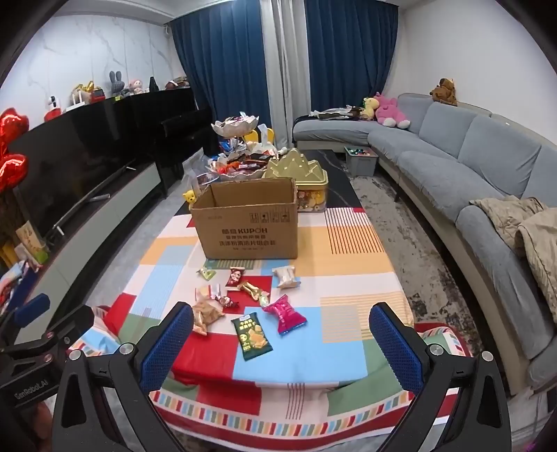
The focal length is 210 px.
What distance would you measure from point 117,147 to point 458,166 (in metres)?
2.69

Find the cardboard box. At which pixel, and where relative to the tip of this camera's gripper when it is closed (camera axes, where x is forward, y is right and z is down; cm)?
[247,226], offset (32.6, -7.4, -6.4)

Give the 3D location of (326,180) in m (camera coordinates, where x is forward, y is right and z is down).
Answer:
(0.622, 0.135, -0.177)

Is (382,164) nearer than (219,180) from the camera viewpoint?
No

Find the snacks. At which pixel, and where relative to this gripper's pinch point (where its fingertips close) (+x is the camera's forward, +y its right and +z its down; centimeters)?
[250, 290], offset (30.7, -6.5, 6.9)

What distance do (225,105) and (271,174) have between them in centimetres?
241.5

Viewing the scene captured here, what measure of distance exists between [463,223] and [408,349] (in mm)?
942

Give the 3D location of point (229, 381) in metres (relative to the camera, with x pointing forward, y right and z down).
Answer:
(0.299, -0.089, 0.241)

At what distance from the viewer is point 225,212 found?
436 mm

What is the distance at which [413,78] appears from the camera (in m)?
1.79

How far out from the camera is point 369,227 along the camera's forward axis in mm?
589

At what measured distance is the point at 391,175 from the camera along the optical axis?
145.8cm

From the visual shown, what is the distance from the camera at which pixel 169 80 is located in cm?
205.5

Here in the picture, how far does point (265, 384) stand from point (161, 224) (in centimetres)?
154.8

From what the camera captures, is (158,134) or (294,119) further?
(294,119)

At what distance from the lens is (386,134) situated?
5.083 ft

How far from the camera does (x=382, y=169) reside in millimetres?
1842

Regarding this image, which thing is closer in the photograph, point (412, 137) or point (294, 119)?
point (412, 137)

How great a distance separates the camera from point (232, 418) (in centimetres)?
29.5
